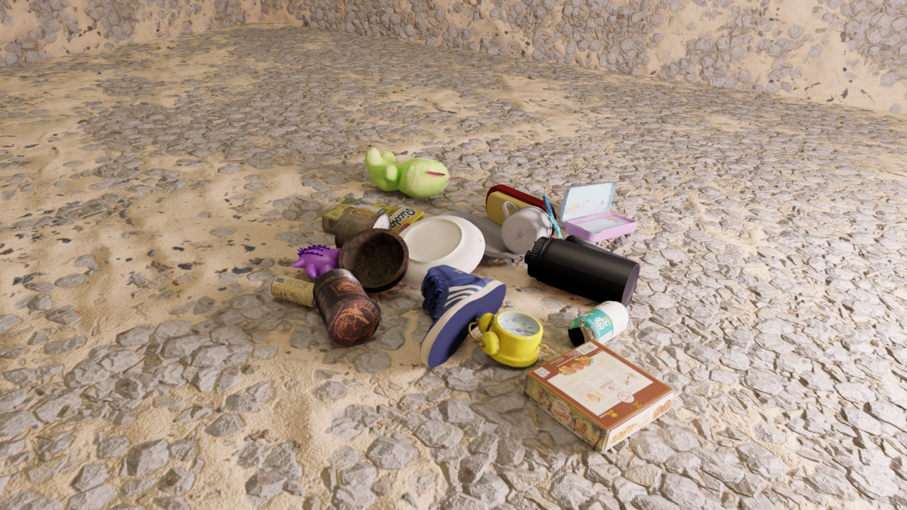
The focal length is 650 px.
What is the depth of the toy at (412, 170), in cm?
149.2
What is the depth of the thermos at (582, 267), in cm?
114.8
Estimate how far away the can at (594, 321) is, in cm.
102.2
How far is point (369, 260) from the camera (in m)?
1.104
